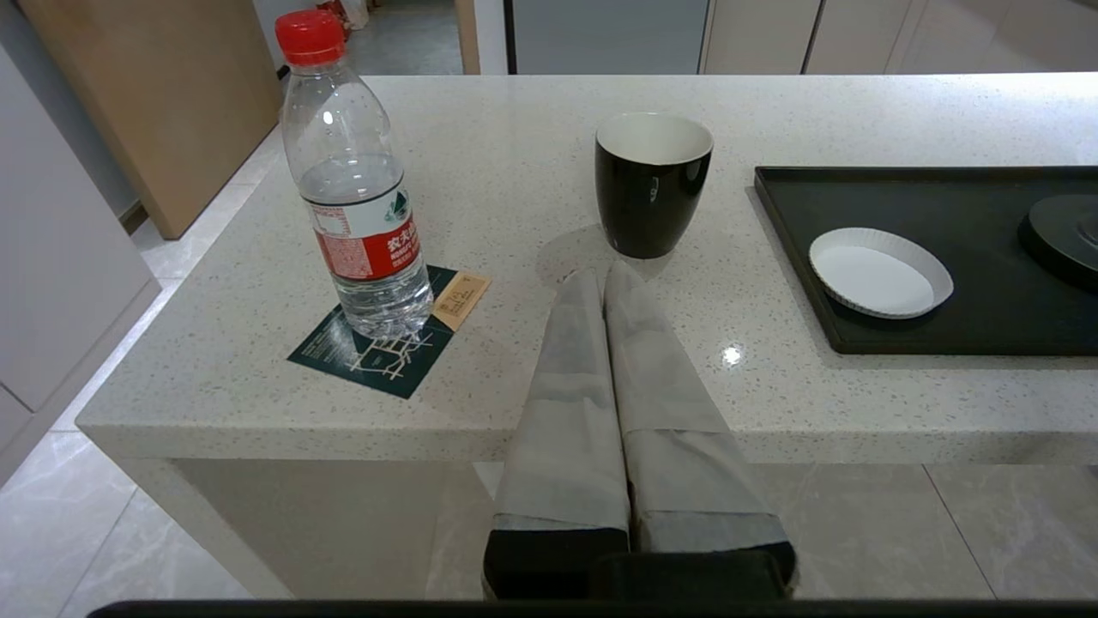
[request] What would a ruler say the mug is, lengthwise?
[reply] 4.7 in
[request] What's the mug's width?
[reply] 3.2 in
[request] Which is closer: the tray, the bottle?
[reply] The bottle
